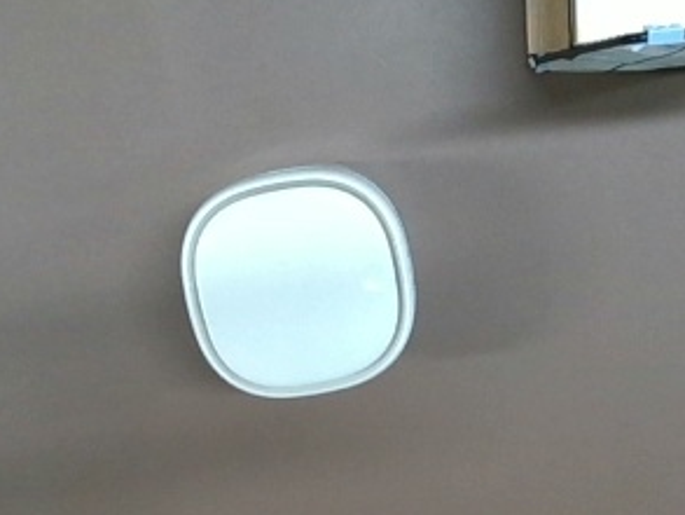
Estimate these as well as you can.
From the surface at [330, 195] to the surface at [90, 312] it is 257 millimetres.
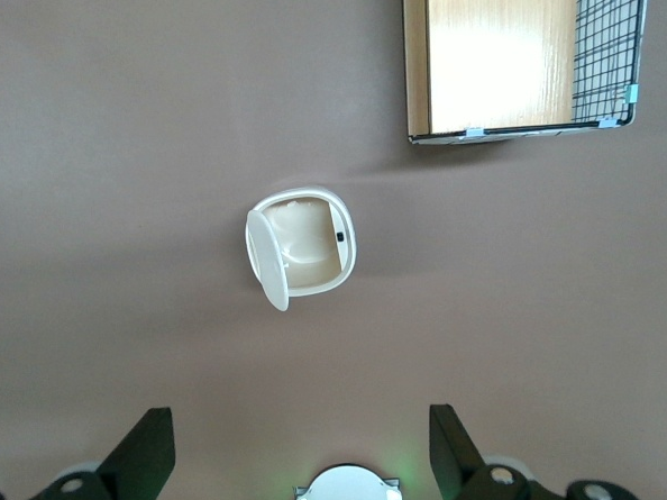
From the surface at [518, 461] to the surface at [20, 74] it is 1017 millimetres.
